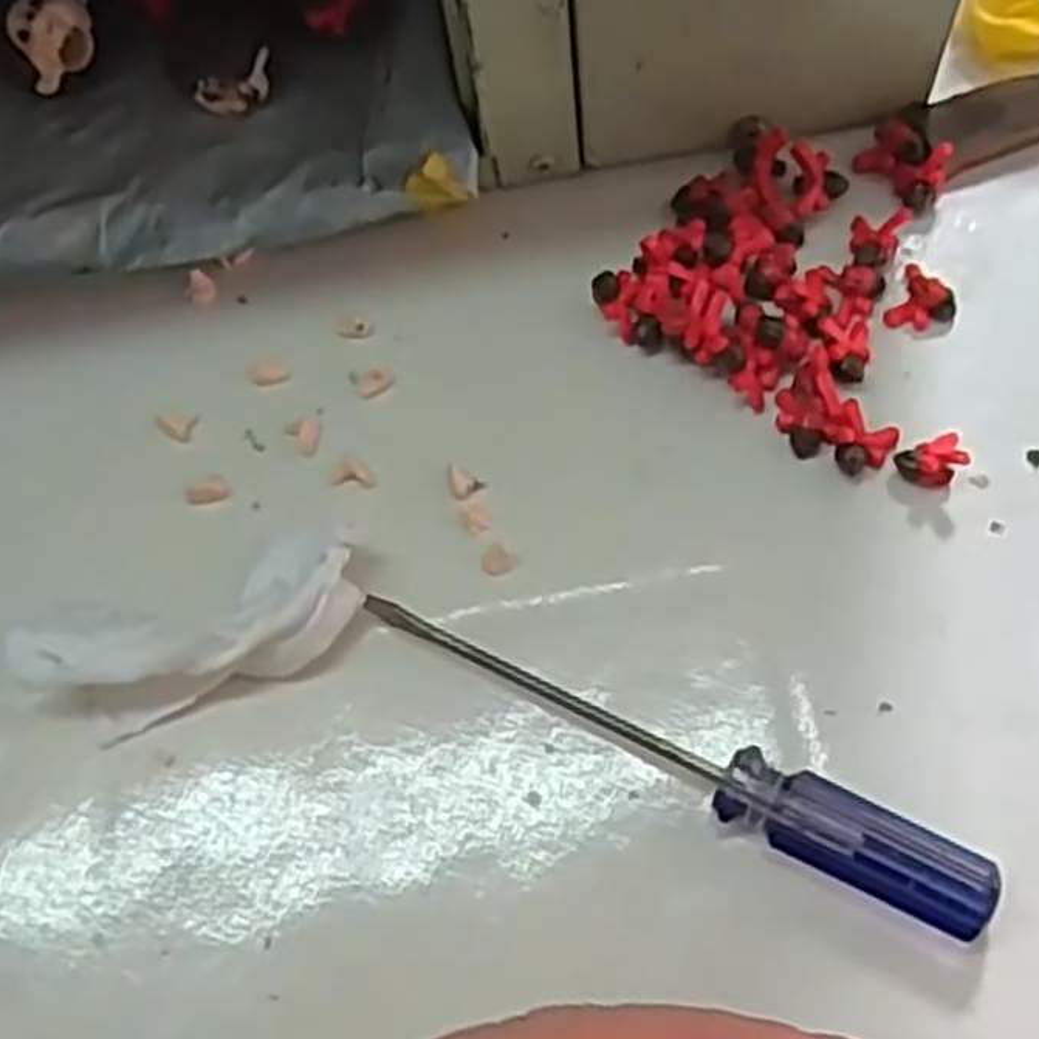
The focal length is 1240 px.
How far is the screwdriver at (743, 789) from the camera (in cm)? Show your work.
Opposite edges: (369, 598), (995, 909)
Actual span across the line of sight ≈ 12.8 cm
Apparent span = sqrt((995 - 369)^2 + (909 - 598)^2) = 699 px
Distance = focal length * actual span / apparent span = 1240 * 12.8 / 699 = 22.7 cm
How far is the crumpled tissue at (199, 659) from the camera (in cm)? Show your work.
Opposite edges: (8, 667), (352, 552)
Actual span across the line of sight ≈ 6.9 cm
Apparent span = sqrt((352 - 8)^2 + (667 - 552)^2) = 363 px
Distance = focal length * actual span / apparent span = 1240 * 6.9 / 363 = 23.6 cm
